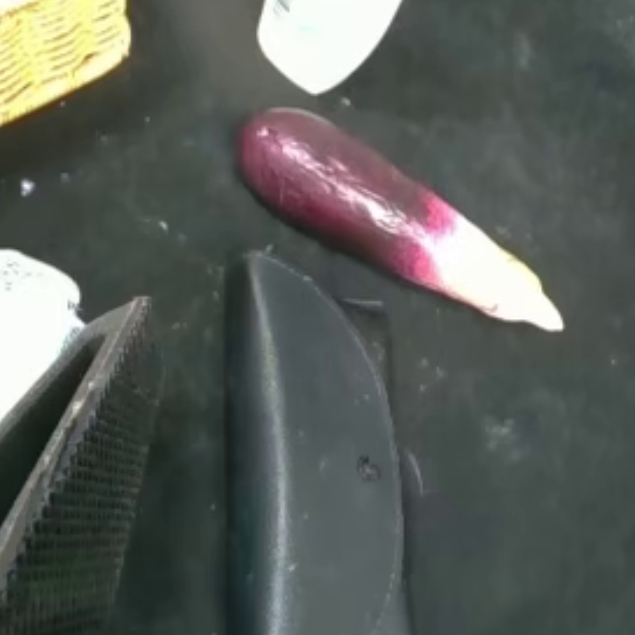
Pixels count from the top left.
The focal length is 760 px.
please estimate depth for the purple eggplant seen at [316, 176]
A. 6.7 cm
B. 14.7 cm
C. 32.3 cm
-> C. 32.3 cm
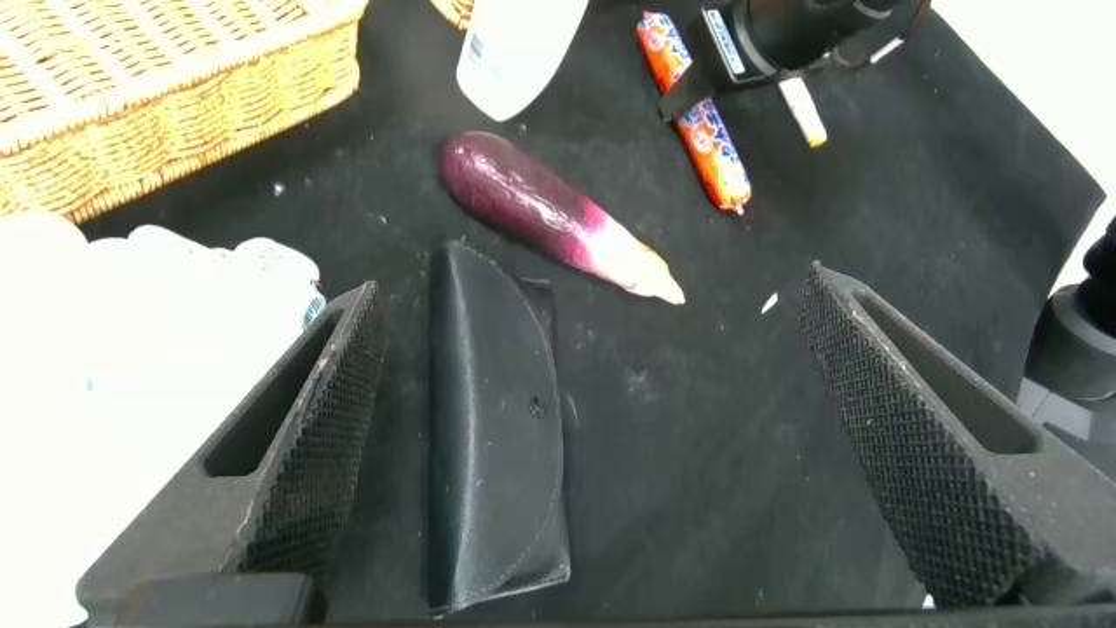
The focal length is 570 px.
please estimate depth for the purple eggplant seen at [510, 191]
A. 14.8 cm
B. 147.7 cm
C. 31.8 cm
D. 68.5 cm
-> C. 31.8 cm
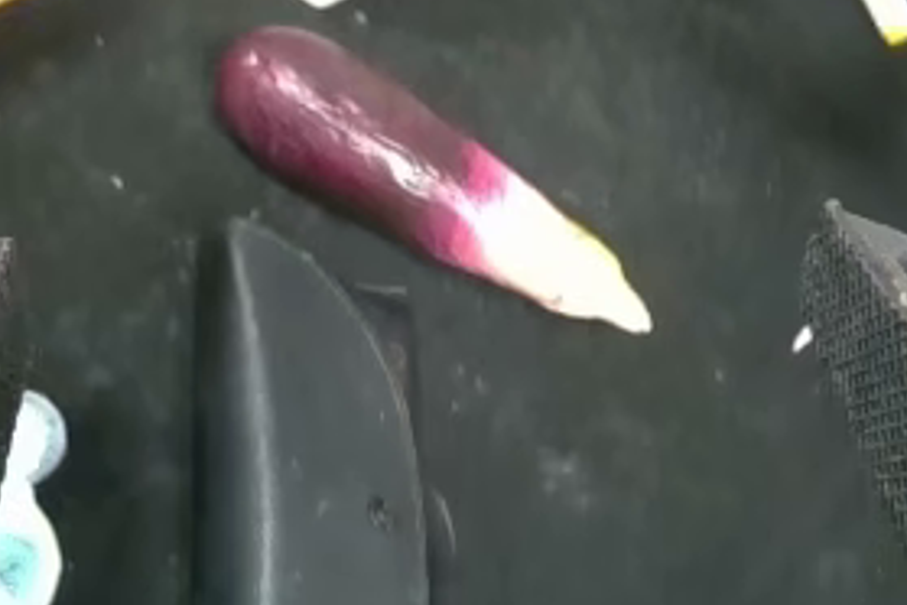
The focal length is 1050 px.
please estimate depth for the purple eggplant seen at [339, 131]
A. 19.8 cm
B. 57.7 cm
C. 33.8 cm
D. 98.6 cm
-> C. 33.8 cm
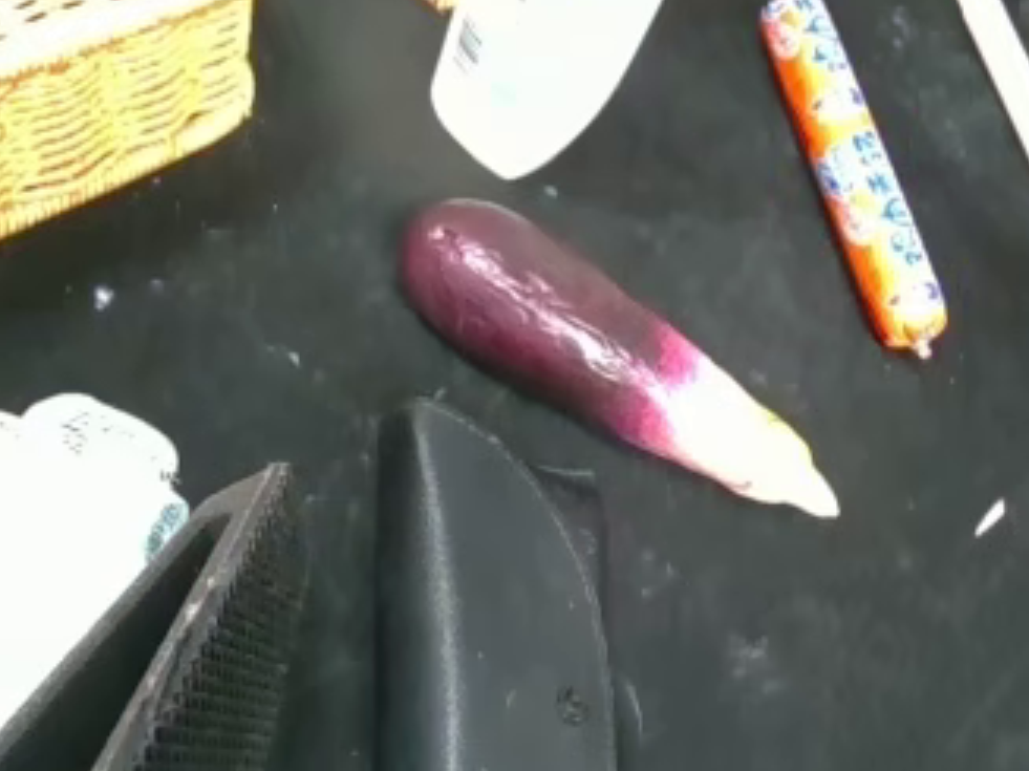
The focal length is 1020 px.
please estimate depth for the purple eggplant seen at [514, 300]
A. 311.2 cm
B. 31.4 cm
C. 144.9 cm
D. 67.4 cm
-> B. 31.4 cm
